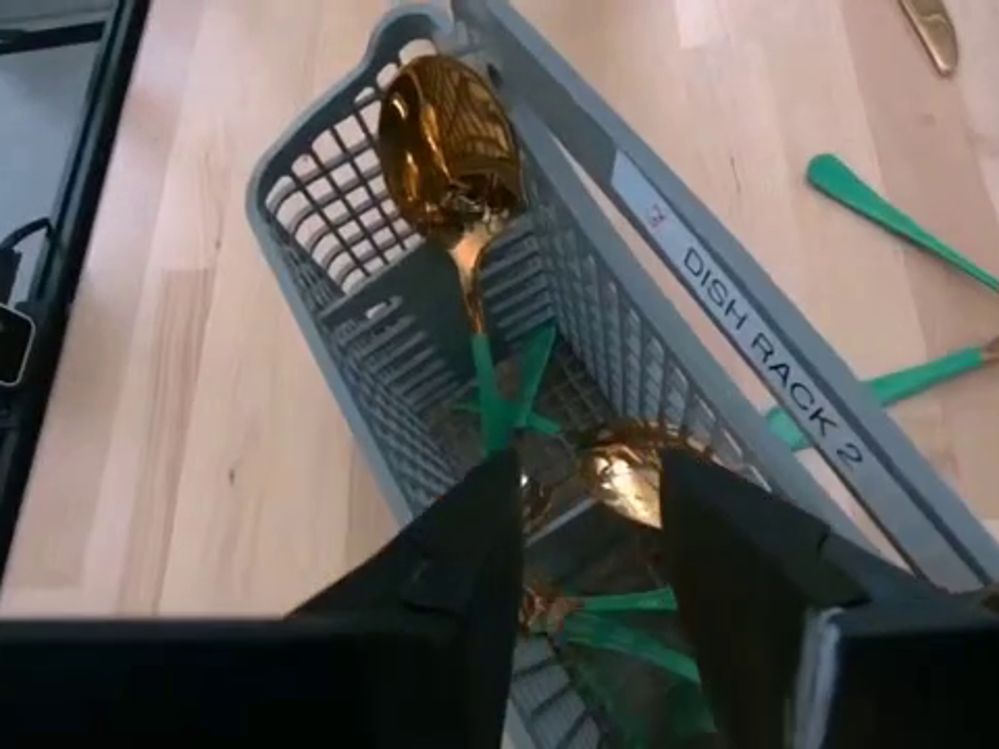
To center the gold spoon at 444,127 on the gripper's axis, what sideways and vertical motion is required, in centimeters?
Left by 3.3 centimeters and up by 5.3 centimeters.

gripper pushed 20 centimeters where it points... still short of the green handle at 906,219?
Yes.

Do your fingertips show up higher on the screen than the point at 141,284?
No.

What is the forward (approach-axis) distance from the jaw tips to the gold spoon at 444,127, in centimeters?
About 9.6 centimeters.

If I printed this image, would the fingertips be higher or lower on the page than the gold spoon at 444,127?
Lower.

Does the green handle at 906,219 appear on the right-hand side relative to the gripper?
Yes.

